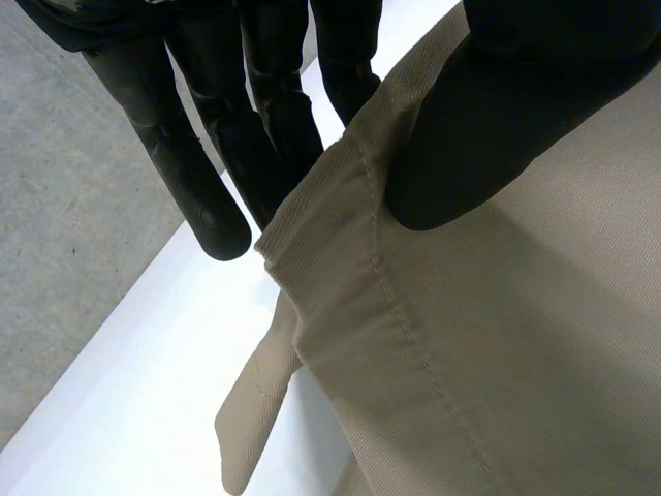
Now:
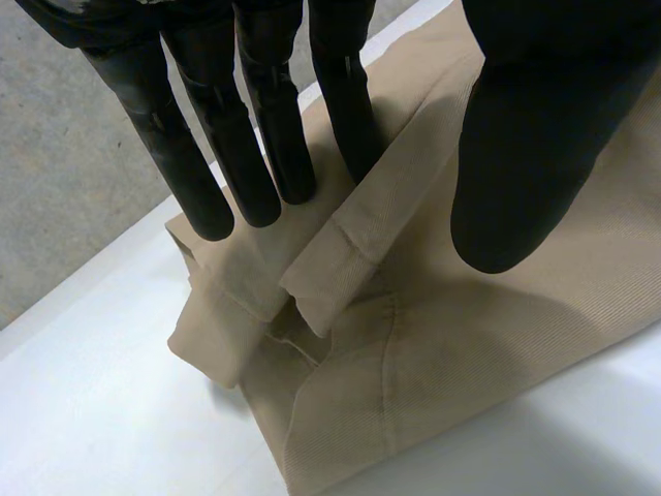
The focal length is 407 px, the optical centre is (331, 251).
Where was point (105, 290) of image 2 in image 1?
[95, 405]
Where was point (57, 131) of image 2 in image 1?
[11, 256]
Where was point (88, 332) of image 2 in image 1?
[89, 454]
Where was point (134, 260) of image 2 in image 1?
[115, 367]
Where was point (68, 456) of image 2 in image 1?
out of view
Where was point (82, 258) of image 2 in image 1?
[62, 365]
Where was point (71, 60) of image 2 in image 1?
[9, 187]
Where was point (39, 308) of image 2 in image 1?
[32, 426]
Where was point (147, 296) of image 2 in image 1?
[136, 410]
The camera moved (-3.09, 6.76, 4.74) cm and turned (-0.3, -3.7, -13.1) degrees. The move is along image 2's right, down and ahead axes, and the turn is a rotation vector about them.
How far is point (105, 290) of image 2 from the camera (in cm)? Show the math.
In image 1: (95, 405)
Lens distortion: small
Without the rotation = (95, 405) rotated by (0.3, 3.7, 13.1) degrees = (102, 345)
Disparity in y = 345 - 290 = 55 px
Pixels from centre = 345 - 251 = 94 px
Depth = (focal length * move down - pixels from centre * move ahead) / disparity = (407 * 6.76 - 94 * 4.74) / 55 = (2751.32 - 445.56) / 55 = 2305.76 / 55 = 41.9 cm
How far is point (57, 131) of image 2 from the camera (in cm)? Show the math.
In image 1: (11, 256)
Lens distortion: small
Without the rotation = (11, 256) rotated by (0.3, 3.7, 13.1) degrees = (58, 187)
Disparity in y = 187 - 131 = 56 px
Pixels from centre = 187 - 251 = -64 px
Depth = (focal length * move down - pixels from centre * move ahead) / disparity = (407 * 6.76 - (-64) * 4.74) / 56 = (2751.32 - (-303.36)) / 56 = 3054.68 / 56 = 54.5 cm
